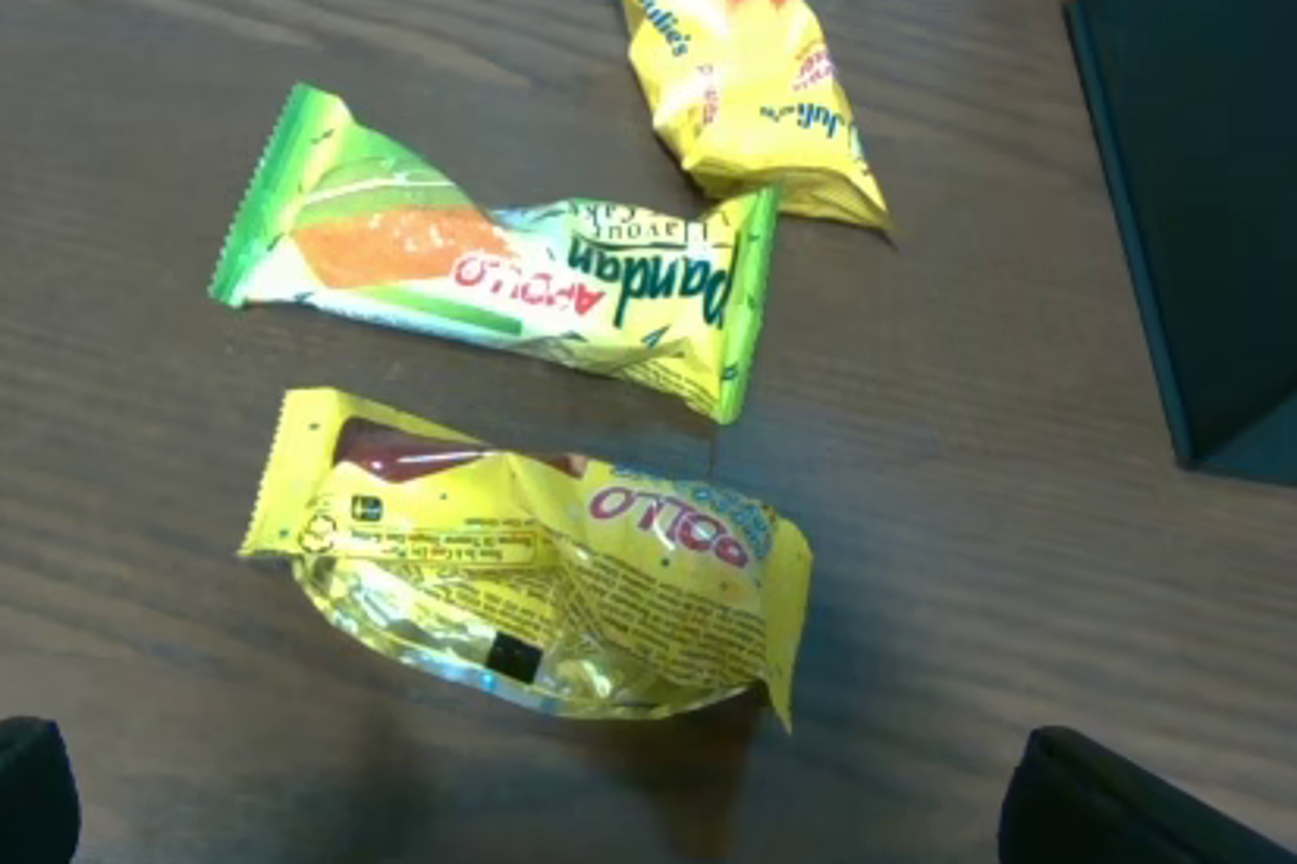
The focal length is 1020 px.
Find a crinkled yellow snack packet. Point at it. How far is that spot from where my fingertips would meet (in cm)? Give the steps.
Where the fingertips would meet: pixel (522, 780), depth ≈ 9.5 cm
Crinkled yellow snack packet: pixel (752, 114), depth ≈ 25.5 cm
Forward = object depth - fingertip depth = 25.5 - 9.5 = 16.0 cm
Right of the fingertips ≈ 5.6 cm
Down from the fingertips ≈ -11.0 cm
Distance = √(forward² + right² + down²) = √(16.0² + 5.6² + (-11.0)²) = 20.2 cm
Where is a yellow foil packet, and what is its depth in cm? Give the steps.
Pixel: (582, 585)
Edges: (256, 504), (795, 641)
Size in the image = √((795 - 256)² + (641 - 504)²) = 556 px
True size ≈ 10.3 cm
Distance = focal length × true size / size in the image = 1020 × 10.3 / 556 = 18.9 cm
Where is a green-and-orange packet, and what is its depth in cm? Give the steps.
Pixel: (604, 287)
Edges: (250, 188), (761, 309)
Size in the image = √((761 - 250)² + (309 - 188)²) = 525 px
True size ≈ 12.0 cm
Distance = focal length × true size / size in the image = 1020 × 12.0 / 525 = 23.3 cm
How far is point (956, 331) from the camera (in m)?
0.26
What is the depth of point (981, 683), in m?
0.21
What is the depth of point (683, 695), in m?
0.18
